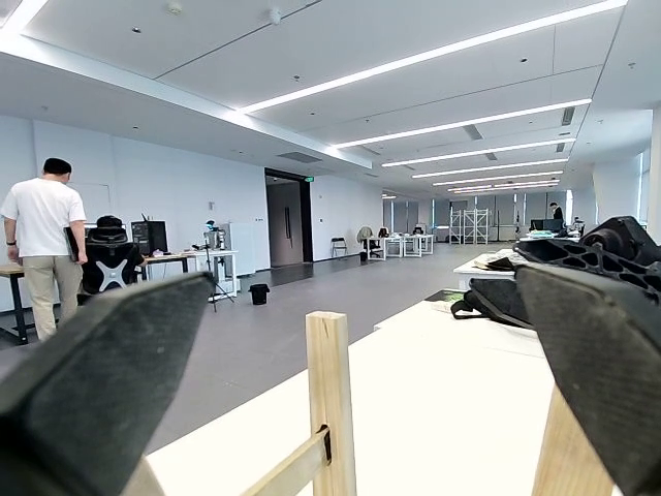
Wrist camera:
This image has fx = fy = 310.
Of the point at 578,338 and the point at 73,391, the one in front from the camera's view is the point at 73,391.
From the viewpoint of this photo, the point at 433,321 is 83 cm away.
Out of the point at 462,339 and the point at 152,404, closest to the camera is the point at 152,404.
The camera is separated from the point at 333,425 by 19 cm.
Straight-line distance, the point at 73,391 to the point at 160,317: 2 cm.
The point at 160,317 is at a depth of 6 cm.
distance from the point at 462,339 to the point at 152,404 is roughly 74 cm
